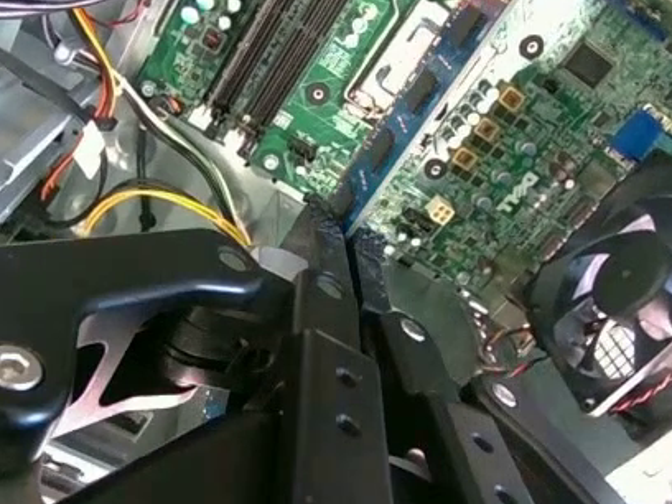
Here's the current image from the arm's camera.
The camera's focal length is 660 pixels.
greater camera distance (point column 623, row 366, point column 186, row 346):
Point column 623, row 366
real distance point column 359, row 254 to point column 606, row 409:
15 cm
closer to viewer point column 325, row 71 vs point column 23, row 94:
Point column 23, row 94
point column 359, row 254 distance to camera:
15 cm
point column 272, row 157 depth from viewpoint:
35 cm
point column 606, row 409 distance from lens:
26 cm
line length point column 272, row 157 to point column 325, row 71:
5 cm
